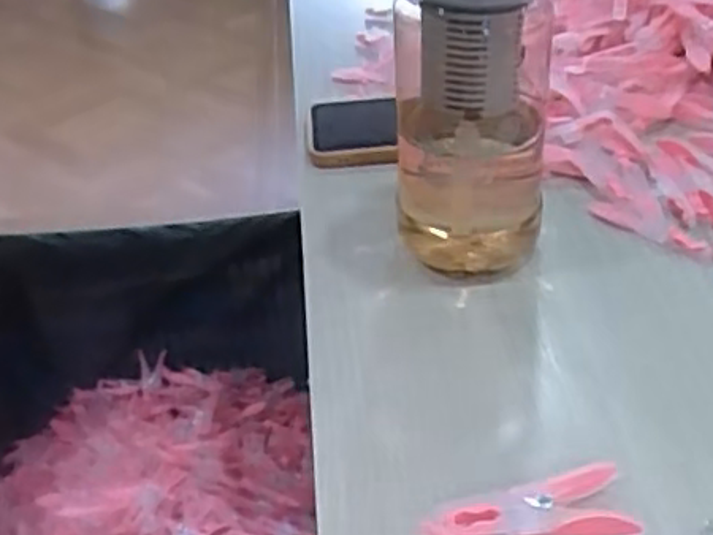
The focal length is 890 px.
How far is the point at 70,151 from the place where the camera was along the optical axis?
6.895 feet

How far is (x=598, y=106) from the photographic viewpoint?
62.3 cm

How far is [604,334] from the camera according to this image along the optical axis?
0.465 m

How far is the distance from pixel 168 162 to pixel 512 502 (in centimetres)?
172.3

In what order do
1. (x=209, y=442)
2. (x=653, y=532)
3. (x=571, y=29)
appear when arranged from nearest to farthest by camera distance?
1. (x=653, y=532)
2. (x=571, y=29)
3. (x=209, y=442)

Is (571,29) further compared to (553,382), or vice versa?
(571,29)

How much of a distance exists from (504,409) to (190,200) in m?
1.575

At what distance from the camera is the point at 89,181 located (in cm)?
200.5

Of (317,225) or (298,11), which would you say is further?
(298,11)

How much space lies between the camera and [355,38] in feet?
2.567

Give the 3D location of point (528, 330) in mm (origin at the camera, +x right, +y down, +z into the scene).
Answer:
(92, 33, 474)

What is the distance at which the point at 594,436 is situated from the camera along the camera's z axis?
0.414m

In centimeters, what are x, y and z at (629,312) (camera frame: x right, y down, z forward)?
(14.9, 2.5, 47.7)

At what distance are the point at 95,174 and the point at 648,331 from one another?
5.719ft

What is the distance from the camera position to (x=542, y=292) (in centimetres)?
49.2

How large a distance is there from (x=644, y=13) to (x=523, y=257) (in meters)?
0.305

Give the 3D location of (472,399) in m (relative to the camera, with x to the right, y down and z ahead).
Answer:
(0.057, 0.065, 0.441)

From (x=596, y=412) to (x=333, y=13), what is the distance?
1.842 feet

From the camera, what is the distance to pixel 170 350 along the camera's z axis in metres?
1.278

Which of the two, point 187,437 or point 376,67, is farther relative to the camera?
point 187,437

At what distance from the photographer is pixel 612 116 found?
59.4 centimetres

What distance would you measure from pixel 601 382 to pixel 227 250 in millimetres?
813

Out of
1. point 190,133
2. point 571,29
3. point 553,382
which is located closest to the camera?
point 553,382
